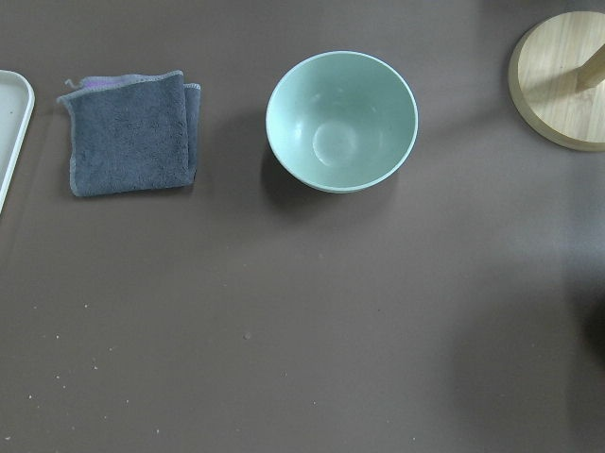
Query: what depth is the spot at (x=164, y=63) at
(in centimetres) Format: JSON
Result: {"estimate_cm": 47.2}
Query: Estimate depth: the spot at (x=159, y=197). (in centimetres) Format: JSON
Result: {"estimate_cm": 44.0}
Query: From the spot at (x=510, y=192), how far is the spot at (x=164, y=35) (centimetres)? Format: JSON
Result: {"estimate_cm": 40.0}
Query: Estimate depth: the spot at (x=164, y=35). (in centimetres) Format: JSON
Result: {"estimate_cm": 48.0}
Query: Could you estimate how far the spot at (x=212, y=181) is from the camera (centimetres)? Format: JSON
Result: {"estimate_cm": 44.1}
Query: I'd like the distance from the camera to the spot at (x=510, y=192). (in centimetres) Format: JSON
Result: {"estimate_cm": 42.3}
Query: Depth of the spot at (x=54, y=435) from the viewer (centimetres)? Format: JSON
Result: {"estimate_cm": 39.8}
